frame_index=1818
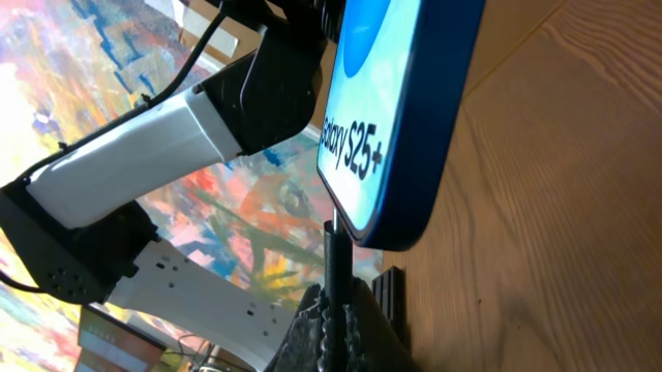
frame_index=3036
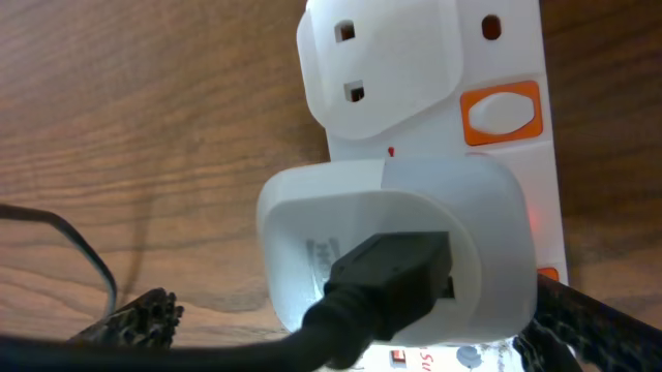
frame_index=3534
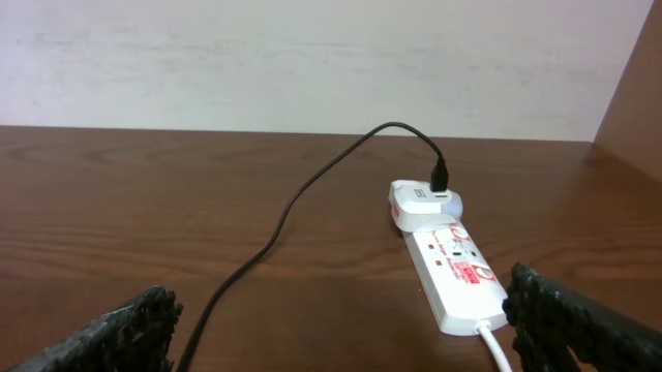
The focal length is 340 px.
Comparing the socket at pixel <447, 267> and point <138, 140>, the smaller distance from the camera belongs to the socket at pixel <447, 267>.
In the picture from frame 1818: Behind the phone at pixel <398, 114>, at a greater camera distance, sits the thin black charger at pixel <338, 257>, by 39 mm.
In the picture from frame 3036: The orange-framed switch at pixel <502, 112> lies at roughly 94 mm from the camera.
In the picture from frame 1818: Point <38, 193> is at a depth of 254 mm.
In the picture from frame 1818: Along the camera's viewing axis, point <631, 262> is 289 mm out.
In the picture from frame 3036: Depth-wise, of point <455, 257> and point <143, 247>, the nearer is point <455, 257>.
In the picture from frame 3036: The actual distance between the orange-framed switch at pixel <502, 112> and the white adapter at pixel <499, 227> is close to 42 mm.
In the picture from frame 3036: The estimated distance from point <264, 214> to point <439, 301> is 48 mm.
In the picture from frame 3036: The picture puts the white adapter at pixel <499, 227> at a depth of 68 mm.
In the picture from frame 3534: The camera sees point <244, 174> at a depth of 487 mm.
